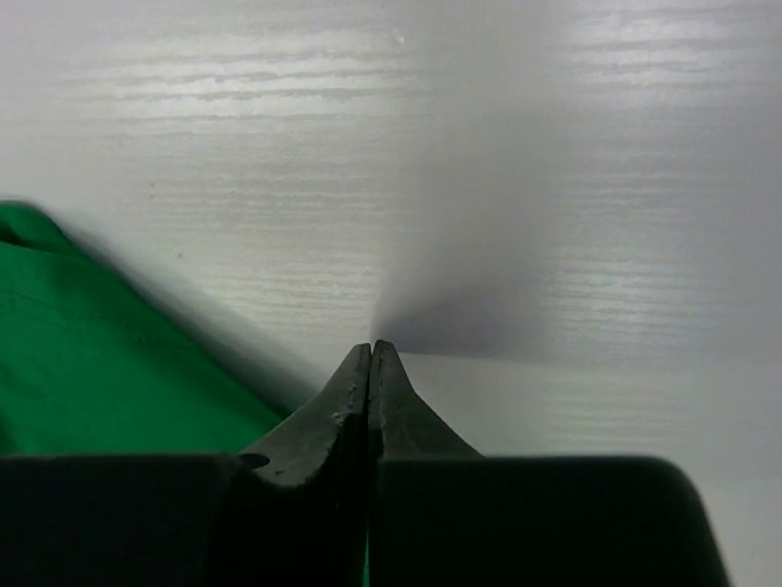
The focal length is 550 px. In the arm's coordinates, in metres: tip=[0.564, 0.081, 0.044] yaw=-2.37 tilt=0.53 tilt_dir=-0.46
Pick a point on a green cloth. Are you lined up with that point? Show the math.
Green cloth: pixel (64, 364)
Going straight down, the gripper lands at: (380, 342)
Error right in the image ≈ -0.088 m
Error up in the image ≈ -0.006 m
Image right, in the arm's axes = (cos(yaw), sin(yaw)) = (cos(-2.37), sin(-2.37)) = (-0.717, -0.697)
Image up, in the arm's axes = (-sin(yaw), cos(yaw)) = (0.697, -0.717)
Move = error right × image right + error up × image up = -0.088 × (-0.717, -0.697) + (-0.006) × (0.697, -0.717) = (0.059, 0.066) m
Goal = tip + move = (0.564, 0.081) + (0.059, 0.066) = (0.623, 0.147) m
Distance to move = √(0.059² + 0.066²) = 0.089 m
Lined up (within 0.02 m)? 0.089 ≥ 0.02, so no
